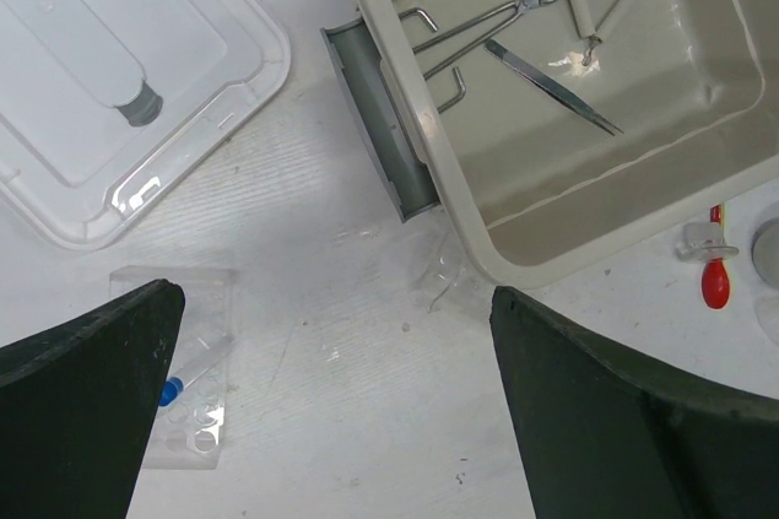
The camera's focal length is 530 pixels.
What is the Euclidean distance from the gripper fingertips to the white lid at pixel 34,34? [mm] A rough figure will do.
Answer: ~337 millimetres
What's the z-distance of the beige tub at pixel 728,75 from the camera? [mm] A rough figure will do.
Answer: ~399 millimetres
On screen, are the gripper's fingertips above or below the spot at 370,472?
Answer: Above
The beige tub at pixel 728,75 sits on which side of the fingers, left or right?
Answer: Right
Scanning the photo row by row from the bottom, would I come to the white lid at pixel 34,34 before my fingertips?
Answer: No
